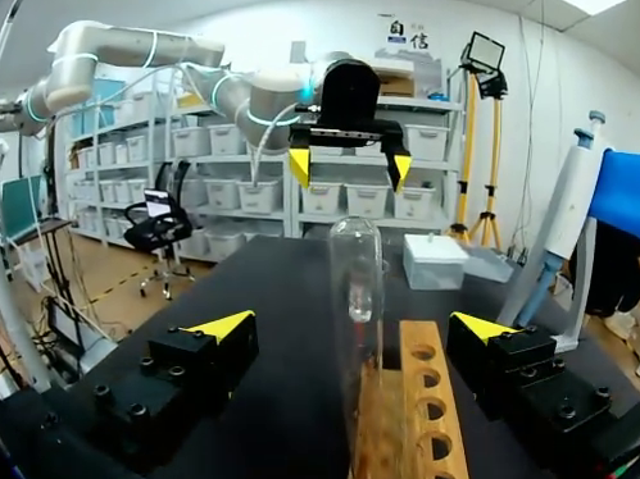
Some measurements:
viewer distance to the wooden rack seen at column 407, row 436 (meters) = 0.12
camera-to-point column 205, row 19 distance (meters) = 2.04
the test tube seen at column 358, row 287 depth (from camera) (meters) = 0.11
